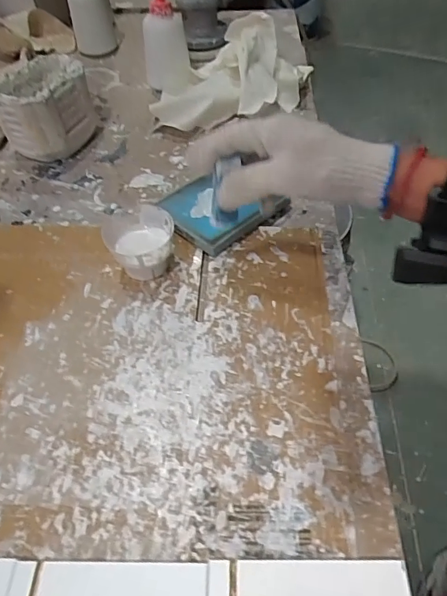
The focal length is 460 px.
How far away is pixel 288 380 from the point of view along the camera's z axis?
0.379m

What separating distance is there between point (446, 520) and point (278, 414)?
0.873 metres

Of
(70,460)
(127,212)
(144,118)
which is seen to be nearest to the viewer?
(70,460)

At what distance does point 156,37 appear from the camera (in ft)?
2.025

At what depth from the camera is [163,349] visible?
40.2cm

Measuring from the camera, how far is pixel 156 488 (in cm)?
33.4

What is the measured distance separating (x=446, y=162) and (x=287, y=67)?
0.381 m

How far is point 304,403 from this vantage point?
36.6 cm

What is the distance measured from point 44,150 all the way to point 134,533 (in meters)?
0.444

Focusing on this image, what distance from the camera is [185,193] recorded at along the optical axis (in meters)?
0.504

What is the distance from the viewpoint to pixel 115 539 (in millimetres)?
315

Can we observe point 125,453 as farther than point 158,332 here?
No

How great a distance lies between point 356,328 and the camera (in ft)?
1.365

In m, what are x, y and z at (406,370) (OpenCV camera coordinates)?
(0.498, 0.196, 1.258)

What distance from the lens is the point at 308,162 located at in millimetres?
344

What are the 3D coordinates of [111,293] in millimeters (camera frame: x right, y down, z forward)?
(-105, -4, 442)

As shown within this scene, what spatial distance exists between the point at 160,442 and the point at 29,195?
34.4 centimetres

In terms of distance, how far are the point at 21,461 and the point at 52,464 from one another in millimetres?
24

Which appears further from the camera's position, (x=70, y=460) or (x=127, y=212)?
(x=127, y=212)

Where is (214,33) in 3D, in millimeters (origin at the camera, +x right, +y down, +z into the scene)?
(-14, -411, 710)

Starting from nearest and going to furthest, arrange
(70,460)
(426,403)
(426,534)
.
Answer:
(70,460) < (426,534) < (426,403)

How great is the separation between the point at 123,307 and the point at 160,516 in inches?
7.24

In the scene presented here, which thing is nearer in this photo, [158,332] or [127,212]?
[158,332]
